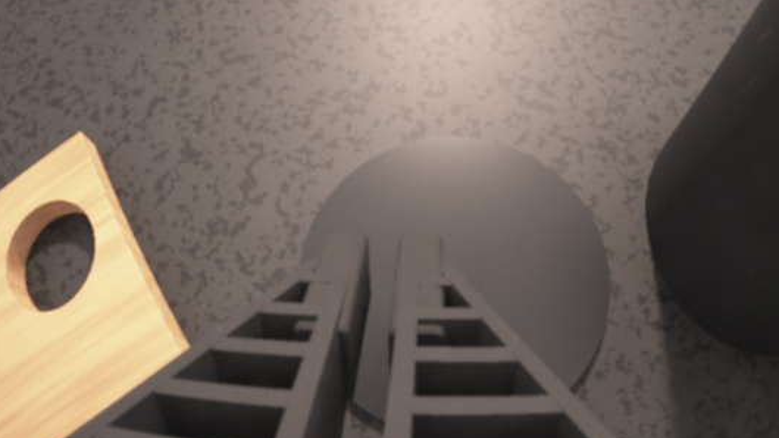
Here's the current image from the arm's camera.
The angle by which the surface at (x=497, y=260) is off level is 0 deg.
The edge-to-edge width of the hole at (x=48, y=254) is 0.039 meters.
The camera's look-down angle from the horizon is 69 deg.
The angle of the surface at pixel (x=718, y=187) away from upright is 0 deg.
